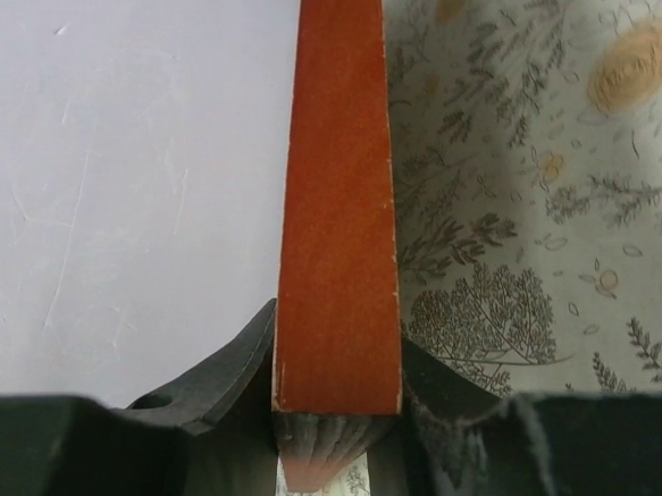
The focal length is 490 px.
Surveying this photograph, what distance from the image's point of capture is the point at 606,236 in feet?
0.662

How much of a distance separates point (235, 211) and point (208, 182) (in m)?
0.046

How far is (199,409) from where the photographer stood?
6.9cm

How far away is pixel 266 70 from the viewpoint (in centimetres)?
61.9

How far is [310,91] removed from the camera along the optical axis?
0.103 meters

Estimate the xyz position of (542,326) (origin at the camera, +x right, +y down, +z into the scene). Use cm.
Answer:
(9.4, 3.5, 21.9)

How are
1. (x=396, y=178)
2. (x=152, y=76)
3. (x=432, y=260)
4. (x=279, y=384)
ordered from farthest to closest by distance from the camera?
(x=152, y=76), (x=396, y=178), (x=432, y=260), (x=279, y=384)

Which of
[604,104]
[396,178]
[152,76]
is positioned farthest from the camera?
[152,76]

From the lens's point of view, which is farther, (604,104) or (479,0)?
(479,0)

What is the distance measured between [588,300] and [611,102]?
0.289ft

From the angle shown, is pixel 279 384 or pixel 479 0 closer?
pixel 279 384

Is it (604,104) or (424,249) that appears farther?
(424,249)

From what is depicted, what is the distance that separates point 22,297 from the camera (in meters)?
0.464

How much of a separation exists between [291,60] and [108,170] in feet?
0.897

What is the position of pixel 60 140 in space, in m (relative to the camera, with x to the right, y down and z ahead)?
(-0.277, -0.111, 0.499)

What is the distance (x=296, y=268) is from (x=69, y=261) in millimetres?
478

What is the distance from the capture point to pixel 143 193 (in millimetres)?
530

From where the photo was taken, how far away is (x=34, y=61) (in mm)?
498

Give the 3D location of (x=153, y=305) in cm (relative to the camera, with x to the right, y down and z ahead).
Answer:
(-18.8, 6.1, 51.9)

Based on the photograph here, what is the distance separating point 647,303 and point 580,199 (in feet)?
0.185

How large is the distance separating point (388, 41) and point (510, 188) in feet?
0.771

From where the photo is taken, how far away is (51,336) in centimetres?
47.1

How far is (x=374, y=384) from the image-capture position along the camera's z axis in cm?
7.6
